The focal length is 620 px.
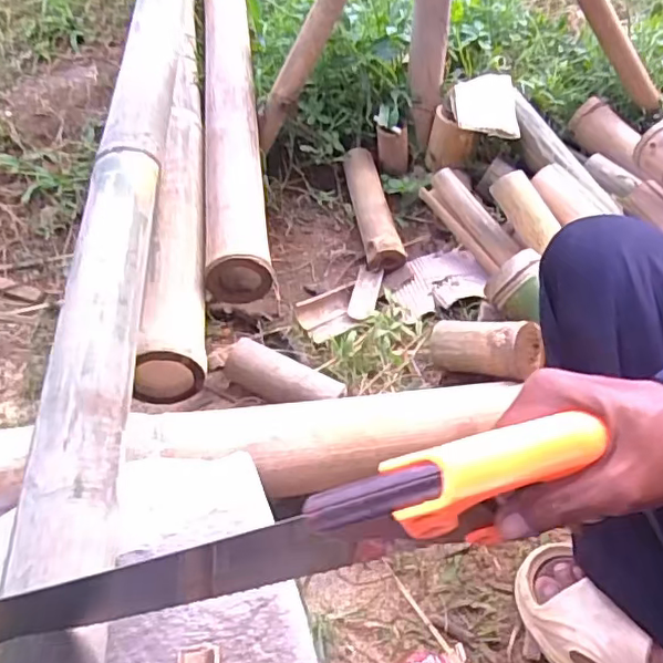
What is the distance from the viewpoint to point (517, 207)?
76.7cm

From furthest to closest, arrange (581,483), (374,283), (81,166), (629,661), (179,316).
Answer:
(81,166) → (374,283) → (179,316) → (629,661) → (581,483)

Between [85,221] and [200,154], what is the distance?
0.28 m

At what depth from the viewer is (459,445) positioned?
30.2 cm

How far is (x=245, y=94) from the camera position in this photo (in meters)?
0.91

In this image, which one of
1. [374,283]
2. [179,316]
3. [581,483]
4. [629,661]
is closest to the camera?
[581,483]

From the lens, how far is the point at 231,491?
502mm

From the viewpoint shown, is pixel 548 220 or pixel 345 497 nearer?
pixel 345 497

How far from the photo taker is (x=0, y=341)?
2.697 feet

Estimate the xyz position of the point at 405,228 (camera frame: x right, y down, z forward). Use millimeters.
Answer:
(117, -161, 952)

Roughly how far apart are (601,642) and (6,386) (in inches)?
26.65

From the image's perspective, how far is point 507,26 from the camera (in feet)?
3.47

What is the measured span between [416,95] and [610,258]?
561 millimetres

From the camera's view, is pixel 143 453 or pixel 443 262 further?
pixel 443 262

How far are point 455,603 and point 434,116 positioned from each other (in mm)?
685

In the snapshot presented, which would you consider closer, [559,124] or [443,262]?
[443,262]

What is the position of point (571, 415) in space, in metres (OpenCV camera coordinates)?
(0.116, 0.040, 0.293)

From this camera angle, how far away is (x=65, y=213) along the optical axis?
0.93 m

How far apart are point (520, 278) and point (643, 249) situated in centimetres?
26.0

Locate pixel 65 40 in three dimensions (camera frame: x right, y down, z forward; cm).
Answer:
(-46.2, -51.6, 113.0)

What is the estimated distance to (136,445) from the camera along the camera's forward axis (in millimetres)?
575

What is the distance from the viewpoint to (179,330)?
0.65 meters

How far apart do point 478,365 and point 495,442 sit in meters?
0.43
